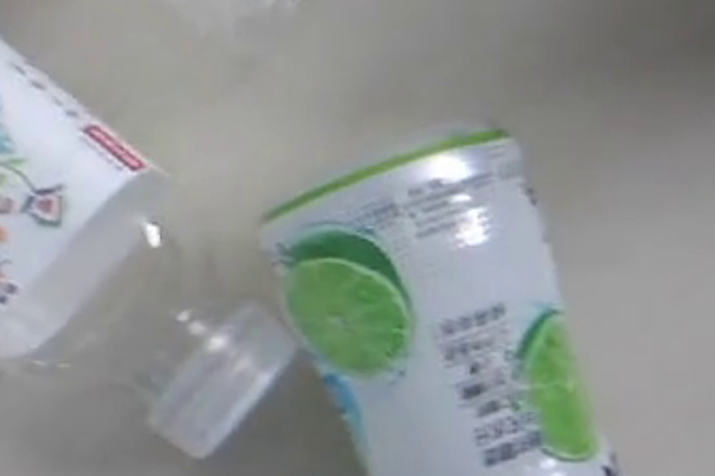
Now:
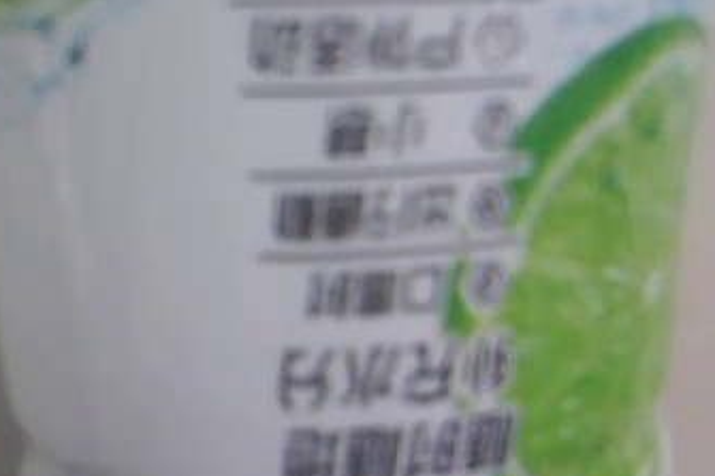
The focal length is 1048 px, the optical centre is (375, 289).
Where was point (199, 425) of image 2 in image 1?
[456, 462]
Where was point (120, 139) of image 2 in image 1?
[417, 385]
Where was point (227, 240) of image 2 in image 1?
[452, 405]
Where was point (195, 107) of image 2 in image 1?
[436, 371]
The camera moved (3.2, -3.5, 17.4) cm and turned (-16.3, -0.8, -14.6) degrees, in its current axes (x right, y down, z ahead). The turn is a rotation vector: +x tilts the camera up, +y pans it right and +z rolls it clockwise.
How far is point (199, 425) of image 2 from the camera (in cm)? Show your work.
In image 1: (456, 462)
Lens distortion: small
Corrected for the turn = (456, 462) rotated by (16.3, 0.8, 14.6) degrees = (462, 182)
Disparity in x = 462 - 199 = 263 px
Pixels from centre = 462 - 375 = 87 px
Depth = (focal length * move right - pixels from centre * move ahead) / disparity = (1048 * 3.2 - 87 * 17.4) / 263 = (3353.6 - 1513.8) / 263 = 1839.8 / 263 = 7.0 cm
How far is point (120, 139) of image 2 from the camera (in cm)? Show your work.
In image 1: (417, 385)
Lens distortion: small
Corrected for the turn = (417, 385) rotated by (16.3, 0.8, 14.6) degrees = (445, 97)
Disparity in x = 445 - 120 = 325 px
Pixels from centre = 445 - 375 = 70 px
Depth = (focal length * move right - pixels from centre * move ahead) / disparity = (1048 * 3.2 - 70 * 17.4) / 325 = (3353.6 - 1218) / 325 = 2135.6 / 325 = 6.6 cm
